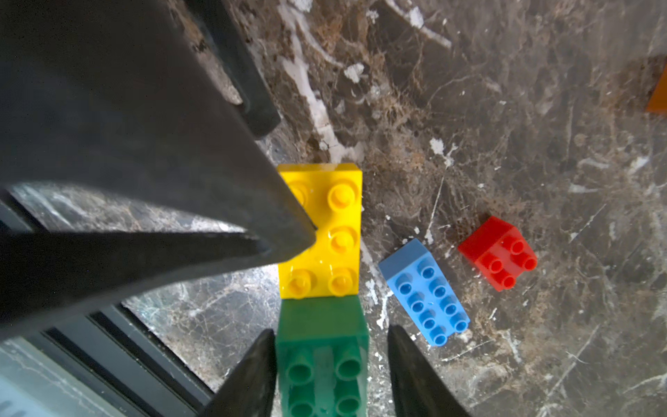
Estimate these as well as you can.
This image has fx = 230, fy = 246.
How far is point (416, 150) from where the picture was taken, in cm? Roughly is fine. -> around 14 centimeters
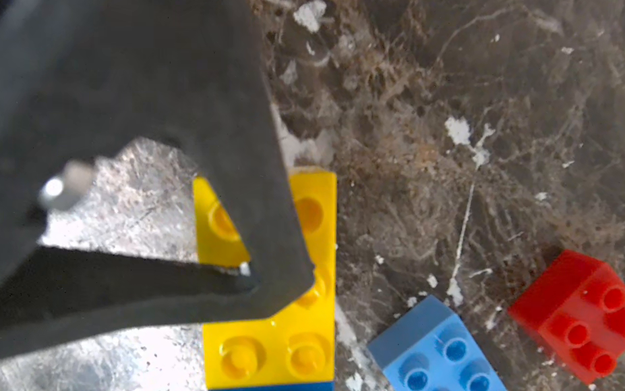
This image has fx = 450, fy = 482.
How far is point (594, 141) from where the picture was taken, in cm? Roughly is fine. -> around 18 centimeters
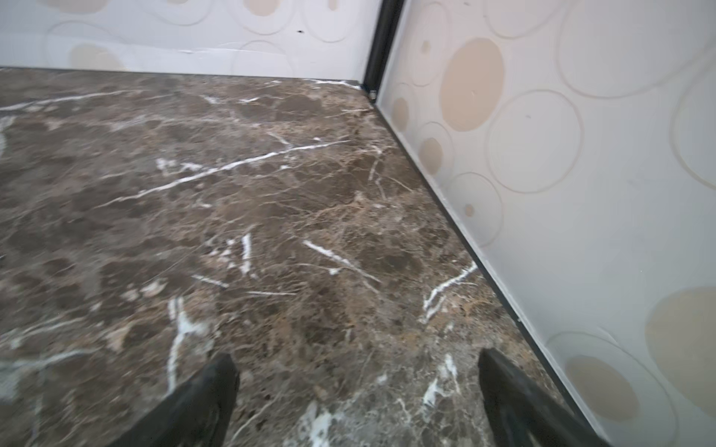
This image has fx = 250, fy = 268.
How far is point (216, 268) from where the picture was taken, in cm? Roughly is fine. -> around 22 centimeters
